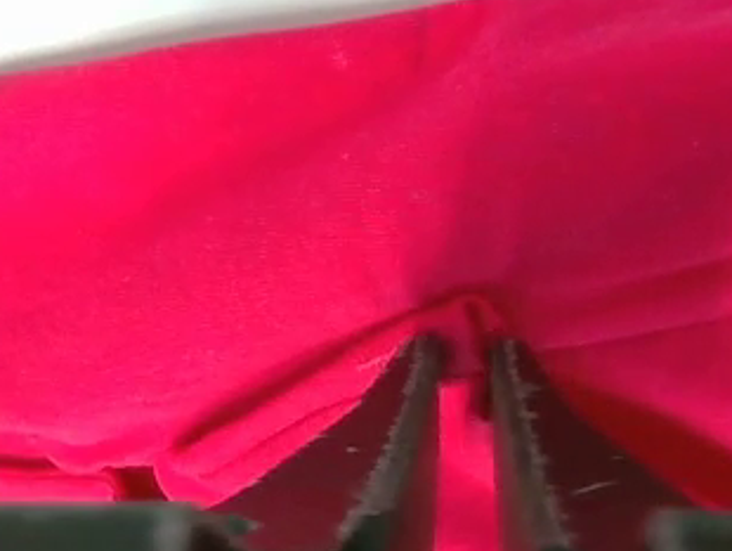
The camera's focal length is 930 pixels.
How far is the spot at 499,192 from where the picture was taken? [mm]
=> About 165 mm.
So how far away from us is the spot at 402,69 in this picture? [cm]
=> 16.0 cm from the camera.
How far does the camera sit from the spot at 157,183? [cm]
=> Looks like 18.5 cm.
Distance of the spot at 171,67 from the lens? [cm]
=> Around 16.6 cm.
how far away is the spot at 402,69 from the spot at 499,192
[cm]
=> 2.8 cm
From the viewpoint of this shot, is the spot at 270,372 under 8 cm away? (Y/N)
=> N
